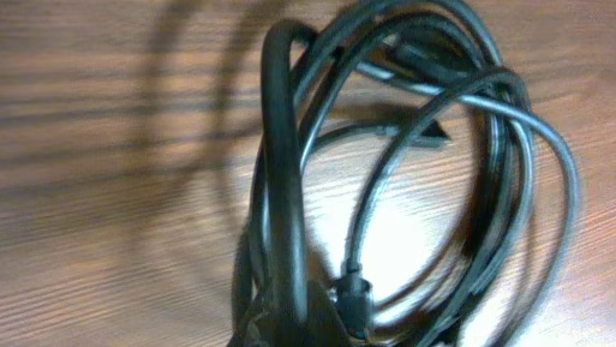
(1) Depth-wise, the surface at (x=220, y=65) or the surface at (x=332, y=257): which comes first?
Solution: The surface at (x=220, y=65)
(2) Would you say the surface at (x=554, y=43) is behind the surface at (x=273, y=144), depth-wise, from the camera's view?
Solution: Yes
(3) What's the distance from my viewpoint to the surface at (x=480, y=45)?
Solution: Approximately 0.162 m
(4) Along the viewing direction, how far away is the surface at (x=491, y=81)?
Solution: Approximately 0.151 m
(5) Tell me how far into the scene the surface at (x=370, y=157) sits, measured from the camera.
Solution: Approximately 0.153 m
